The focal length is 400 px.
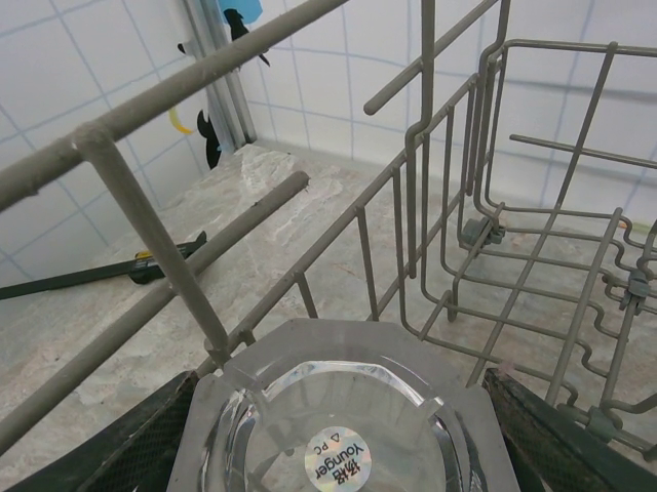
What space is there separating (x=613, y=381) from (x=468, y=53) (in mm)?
284

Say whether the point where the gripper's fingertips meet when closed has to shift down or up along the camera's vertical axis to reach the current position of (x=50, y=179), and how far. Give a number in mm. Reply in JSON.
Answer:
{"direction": "up", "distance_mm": 45}

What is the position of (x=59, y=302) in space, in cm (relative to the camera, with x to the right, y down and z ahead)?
(-26.5, 5.5, 38.5)

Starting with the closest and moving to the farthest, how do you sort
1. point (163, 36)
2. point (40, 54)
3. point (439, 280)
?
point (439, 280) → point (40, 54) → point (163, 36)

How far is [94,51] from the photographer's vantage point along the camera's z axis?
16.47 inches

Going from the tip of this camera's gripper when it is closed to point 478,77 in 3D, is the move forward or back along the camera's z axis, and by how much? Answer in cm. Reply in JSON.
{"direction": "forward", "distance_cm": 13.3}

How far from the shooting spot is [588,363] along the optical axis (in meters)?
0.255

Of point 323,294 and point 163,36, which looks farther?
point 163,36

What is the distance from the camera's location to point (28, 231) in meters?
0.419

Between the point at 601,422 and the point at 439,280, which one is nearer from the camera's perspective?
the point at 601,422

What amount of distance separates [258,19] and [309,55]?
7.6 cm

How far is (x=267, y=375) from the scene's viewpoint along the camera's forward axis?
0.279ft

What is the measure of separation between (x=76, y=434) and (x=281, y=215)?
0.257m

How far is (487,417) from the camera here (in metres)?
0.074

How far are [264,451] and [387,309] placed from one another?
0.828 ft

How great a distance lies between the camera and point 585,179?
36.6 centimetres

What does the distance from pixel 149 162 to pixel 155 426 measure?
0.506 m

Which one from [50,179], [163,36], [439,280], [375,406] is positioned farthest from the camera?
[163,36]

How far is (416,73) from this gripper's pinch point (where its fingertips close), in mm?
115

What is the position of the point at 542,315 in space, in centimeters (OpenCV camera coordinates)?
(15.6, 5.1, 29.7)

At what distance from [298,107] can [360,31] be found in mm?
141

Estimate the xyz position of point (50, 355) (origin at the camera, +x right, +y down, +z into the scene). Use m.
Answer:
(-0.241, 0.093, 0.340)

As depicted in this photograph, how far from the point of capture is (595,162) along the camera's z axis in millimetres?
352

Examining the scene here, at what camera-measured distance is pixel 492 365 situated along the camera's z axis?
27.6 cm

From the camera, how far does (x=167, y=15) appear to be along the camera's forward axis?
1.537ft

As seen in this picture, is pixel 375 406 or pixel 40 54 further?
pixel 40 54

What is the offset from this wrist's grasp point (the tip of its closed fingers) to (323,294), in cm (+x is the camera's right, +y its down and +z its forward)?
(-0.9, 0.6, 24.9)
